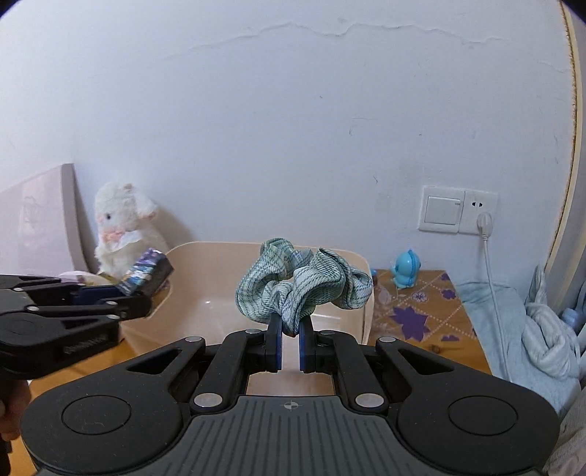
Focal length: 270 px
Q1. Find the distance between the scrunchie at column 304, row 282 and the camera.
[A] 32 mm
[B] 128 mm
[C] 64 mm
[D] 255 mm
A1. [B] 128 mm

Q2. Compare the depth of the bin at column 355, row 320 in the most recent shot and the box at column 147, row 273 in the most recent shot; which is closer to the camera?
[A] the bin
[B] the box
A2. [B] the box

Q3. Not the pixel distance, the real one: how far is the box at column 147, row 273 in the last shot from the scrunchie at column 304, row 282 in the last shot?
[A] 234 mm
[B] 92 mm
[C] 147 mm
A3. [C] 147 mm

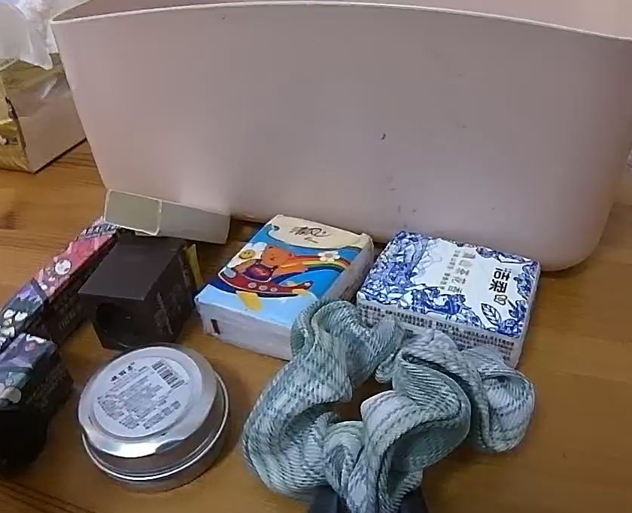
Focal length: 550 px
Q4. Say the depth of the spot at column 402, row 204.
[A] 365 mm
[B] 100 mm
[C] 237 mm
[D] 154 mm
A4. [C] 237 mm

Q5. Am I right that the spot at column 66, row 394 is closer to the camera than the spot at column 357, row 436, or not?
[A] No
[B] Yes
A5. [A] No

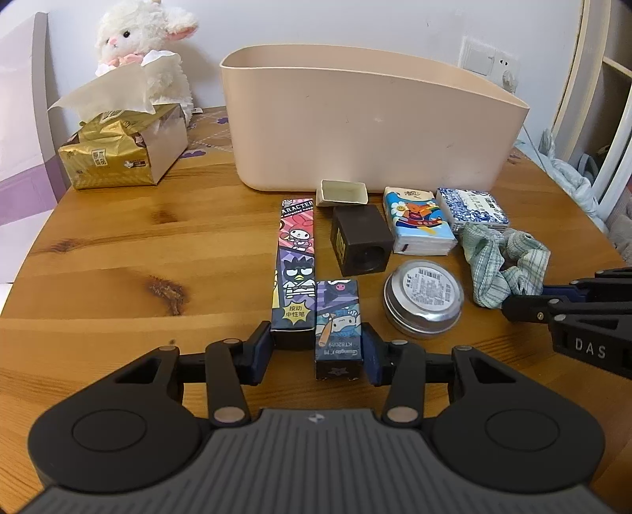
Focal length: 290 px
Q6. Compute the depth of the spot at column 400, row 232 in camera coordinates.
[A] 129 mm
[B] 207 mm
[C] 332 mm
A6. [B] 207 mm

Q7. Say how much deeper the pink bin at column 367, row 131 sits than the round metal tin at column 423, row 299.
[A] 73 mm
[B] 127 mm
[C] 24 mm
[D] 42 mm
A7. [D] 42 mm

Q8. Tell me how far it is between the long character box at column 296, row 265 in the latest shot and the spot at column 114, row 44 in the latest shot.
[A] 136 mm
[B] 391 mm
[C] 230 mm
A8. [B] 391 mm

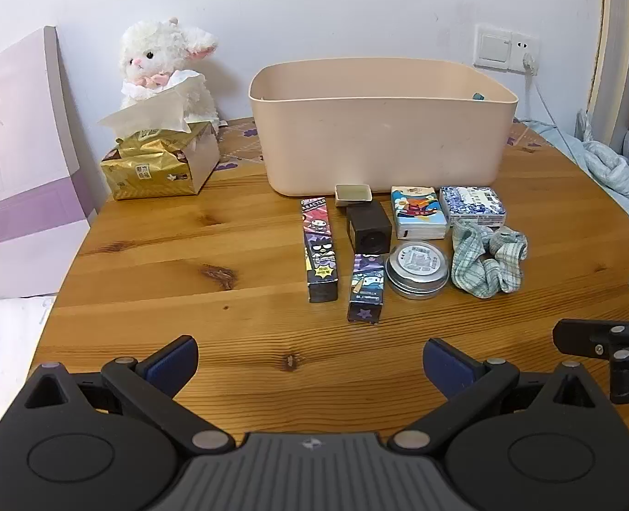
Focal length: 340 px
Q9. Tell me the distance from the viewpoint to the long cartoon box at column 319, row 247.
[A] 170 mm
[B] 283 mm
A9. [B] 283 mm

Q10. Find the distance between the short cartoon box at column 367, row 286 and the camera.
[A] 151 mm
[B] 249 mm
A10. [B] 249 mm

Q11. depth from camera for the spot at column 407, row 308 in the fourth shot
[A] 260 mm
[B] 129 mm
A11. [A] 260 mm

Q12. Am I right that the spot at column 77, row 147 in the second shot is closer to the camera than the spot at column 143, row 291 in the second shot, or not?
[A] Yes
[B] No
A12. [B] No

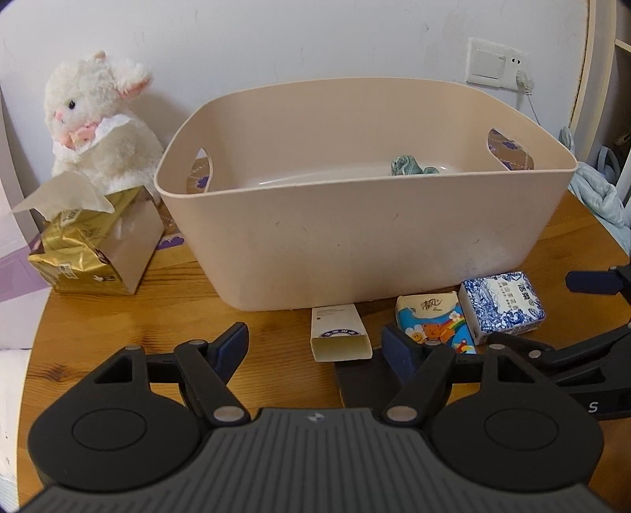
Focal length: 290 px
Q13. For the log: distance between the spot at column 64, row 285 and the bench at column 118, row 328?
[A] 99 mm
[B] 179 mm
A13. [A] 99 mm

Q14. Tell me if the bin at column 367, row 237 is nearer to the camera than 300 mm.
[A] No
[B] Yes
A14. [B] Yes

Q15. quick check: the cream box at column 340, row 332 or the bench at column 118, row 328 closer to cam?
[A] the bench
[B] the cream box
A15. [B] the cream box

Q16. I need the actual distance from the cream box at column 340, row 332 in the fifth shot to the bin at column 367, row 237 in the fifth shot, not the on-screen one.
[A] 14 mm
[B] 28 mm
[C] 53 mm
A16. [C] 53 mm

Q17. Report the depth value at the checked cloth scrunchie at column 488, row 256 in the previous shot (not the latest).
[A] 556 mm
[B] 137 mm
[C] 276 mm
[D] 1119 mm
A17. [C] 276 mm

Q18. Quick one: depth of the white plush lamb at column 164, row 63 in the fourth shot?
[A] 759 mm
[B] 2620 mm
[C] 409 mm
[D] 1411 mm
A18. [C] 409 mm

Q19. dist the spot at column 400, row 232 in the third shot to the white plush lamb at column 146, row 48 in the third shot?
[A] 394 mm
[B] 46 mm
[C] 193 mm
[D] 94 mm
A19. [A] 394 mm

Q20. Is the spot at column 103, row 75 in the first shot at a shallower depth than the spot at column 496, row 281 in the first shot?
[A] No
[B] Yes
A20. [B] Yes

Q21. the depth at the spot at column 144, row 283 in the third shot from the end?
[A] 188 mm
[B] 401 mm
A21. [A] 188 mm

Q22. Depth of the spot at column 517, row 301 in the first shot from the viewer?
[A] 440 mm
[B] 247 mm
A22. [A] 440 mm

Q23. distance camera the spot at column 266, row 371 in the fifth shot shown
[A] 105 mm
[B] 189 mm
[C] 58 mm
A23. [B] 189 mm

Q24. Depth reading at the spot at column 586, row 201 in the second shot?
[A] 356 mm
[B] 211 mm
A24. [B] 211 mm

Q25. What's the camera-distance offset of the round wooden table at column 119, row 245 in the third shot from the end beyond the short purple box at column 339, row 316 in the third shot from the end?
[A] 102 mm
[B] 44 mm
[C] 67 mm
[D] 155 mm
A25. [C] 67 mm

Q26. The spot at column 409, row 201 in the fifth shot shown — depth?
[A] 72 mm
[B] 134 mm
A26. [B] 134 mm

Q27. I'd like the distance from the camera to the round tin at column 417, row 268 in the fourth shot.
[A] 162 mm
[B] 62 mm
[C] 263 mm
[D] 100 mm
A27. [C] 263 mm

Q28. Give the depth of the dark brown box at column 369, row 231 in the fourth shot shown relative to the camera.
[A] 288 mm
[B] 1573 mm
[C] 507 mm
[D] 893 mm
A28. [A] 288 mm

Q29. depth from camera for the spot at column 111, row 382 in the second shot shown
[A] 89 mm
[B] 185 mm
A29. [B] 185 mm

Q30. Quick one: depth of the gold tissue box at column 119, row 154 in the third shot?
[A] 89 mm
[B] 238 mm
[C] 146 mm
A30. [B] 238 mm

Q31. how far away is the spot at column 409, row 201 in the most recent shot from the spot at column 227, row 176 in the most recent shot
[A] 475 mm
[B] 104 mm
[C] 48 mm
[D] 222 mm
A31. [D] 222 mm

